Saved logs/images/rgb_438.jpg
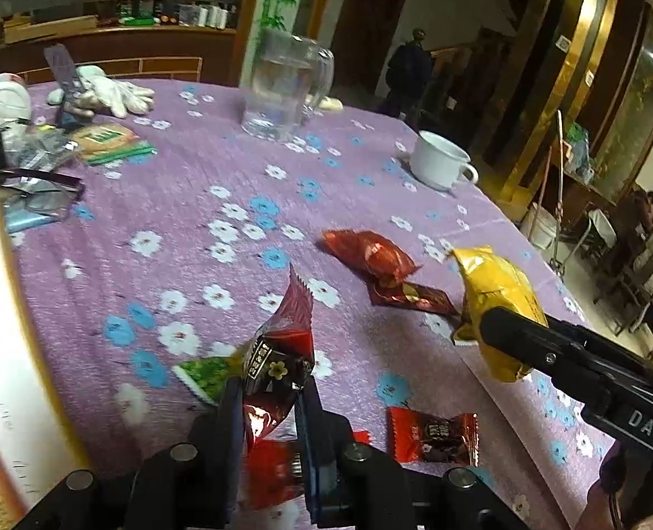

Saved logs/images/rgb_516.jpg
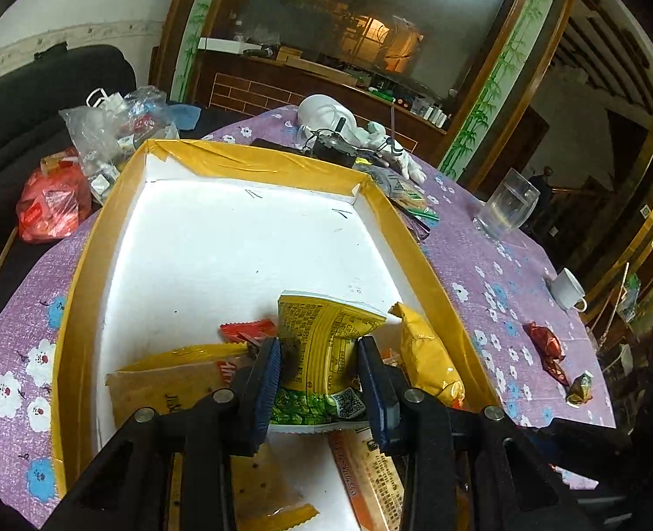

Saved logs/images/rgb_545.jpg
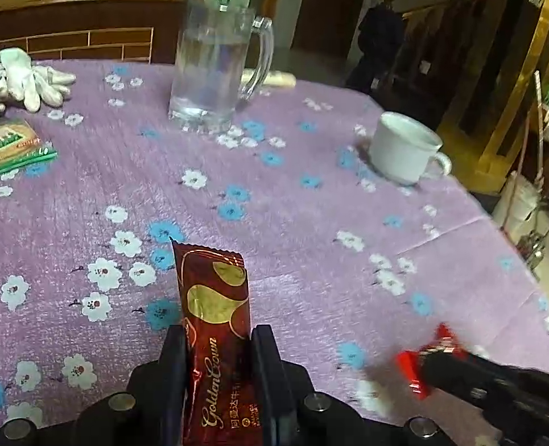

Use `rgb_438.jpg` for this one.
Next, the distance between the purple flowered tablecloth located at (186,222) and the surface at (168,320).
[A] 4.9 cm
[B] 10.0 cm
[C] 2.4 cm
[B]
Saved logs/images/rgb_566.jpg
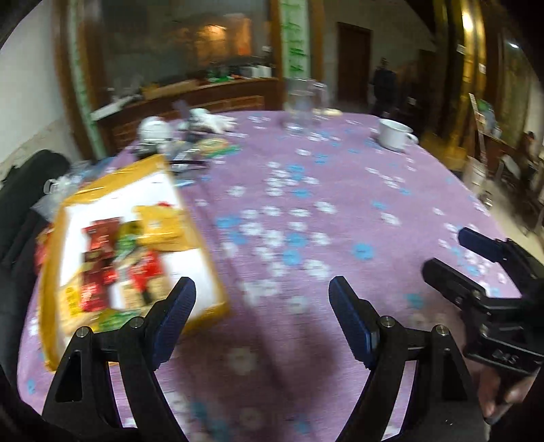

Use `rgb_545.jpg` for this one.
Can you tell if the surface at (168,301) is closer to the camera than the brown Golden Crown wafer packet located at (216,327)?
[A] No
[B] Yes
[A]
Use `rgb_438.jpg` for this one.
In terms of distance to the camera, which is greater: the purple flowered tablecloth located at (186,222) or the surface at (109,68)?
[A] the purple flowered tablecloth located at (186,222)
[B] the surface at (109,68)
[B]
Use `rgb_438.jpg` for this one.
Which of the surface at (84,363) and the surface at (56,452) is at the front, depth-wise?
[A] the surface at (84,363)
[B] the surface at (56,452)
[B]
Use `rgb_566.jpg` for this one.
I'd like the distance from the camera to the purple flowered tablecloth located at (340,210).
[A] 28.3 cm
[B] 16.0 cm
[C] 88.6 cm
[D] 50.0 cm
[A]
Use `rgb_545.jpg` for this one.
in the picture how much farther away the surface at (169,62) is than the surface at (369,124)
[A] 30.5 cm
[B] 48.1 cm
[B]
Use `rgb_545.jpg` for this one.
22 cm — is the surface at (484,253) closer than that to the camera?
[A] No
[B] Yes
[A]
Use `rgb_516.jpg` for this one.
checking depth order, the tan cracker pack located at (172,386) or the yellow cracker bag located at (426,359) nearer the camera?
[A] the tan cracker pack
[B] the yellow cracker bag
[A]
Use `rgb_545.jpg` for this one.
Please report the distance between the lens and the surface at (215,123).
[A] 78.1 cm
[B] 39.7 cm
[B]
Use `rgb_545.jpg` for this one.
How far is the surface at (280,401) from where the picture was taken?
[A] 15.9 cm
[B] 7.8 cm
[B]
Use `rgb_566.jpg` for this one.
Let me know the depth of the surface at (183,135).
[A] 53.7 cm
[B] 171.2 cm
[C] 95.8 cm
[A]
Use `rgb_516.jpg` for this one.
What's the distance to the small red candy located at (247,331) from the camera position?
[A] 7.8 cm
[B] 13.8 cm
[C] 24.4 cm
[B]
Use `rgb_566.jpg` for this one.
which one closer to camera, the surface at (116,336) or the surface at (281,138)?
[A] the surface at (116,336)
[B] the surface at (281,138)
[A]
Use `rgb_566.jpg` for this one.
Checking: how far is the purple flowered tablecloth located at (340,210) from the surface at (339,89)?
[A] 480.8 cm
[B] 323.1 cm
[A]
